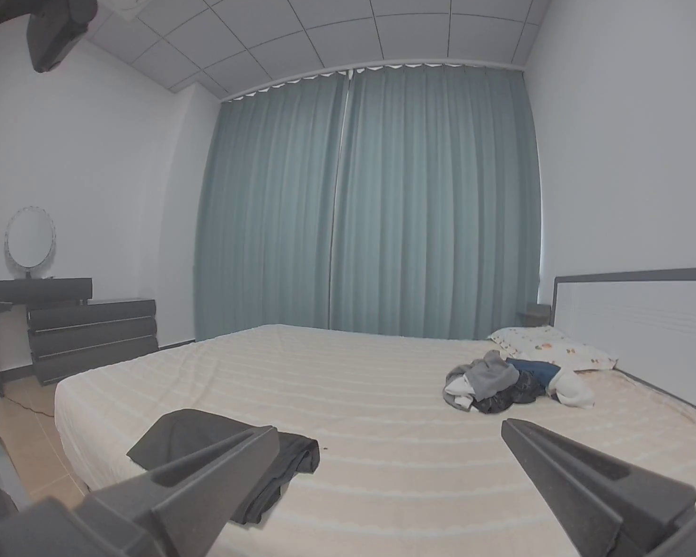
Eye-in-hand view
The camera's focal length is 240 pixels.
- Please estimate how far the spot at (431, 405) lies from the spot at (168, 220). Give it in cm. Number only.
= 278.2
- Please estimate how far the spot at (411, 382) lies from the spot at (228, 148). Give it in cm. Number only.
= 295.4
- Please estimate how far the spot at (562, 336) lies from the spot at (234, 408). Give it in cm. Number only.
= 148.2
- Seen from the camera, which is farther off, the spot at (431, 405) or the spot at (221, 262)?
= spot at (221, 262)
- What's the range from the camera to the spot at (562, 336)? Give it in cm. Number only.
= 96.3
